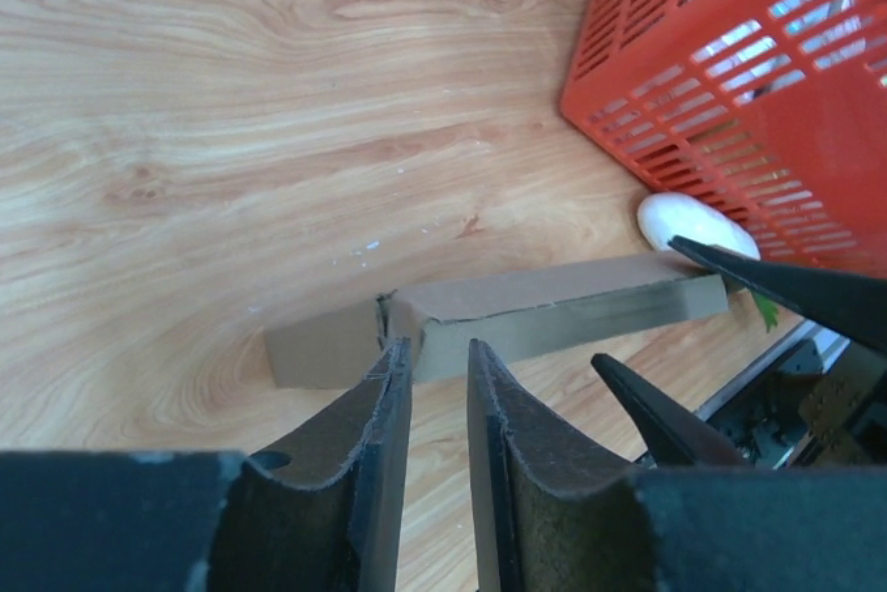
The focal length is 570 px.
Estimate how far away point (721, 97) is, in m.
0.356
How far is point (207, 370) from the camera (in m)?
0.273
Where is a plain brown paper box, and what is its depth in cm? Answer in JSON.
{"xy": [536, 311], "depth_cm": 20.7}
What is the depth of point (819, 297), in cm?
18.6
